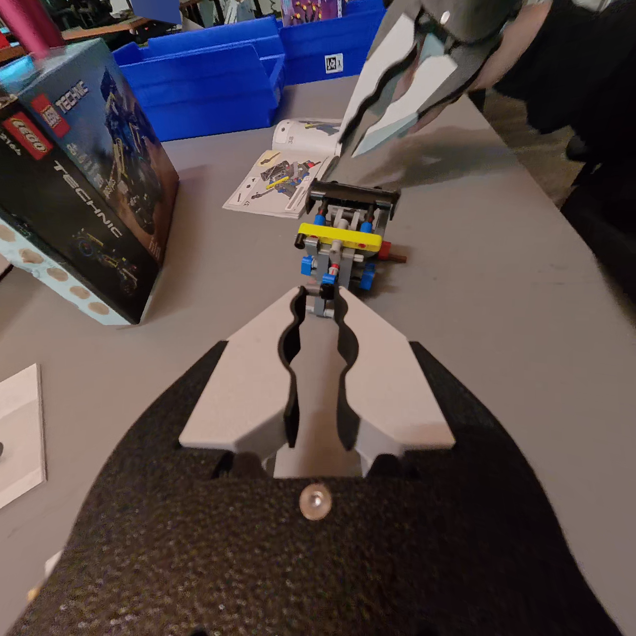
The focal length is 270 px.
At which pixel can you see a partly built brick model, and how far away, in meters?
[344,241], 0.170 meters

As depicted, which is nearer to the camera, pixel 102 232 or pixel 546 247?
pixel 102 232

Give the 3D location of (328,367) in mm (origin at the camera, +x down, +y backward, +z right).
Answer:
(35, -188, 7)

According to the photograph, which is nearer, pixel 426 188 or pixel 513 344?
pixel 513 344

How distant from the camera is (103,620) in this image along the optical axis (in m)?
0.037

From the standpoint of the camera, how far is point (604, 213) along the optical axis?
23.5 cm

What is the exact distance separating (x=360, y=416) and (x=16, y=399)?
276 millimetres

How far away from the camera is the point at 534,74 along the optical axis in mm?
248

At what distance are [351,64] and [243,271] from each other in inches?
26.25

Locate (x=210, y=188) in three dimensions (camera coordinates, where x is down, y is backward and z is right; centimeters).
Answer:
(-17.3, -35.7, -14.4)

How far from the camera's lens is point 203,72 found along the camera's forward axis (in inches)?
15.22

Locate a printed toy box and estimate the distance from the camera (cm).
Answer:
(85,185), 19.4 cm

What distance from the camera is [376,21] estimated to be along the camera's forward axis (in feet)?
1.823

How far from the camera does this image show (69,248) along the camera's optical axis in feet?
0.572

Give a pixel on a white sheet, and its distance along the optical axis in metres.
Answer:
(21,430), 0.188 metres

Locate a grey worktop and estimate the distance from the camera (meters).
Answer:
(213, 261), 0.269 meters

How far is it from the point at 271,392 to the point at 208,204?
1.081 ft

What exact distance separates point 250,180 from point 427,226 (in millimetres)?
227

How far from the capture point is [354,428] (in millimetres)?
70

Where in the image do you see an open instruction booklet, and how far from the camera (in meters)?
(285, 178), 0.328 meters

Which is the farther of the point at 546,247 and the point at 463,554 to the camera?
the point at 546,247

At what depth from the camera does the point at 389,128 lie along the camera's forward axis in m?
0.242
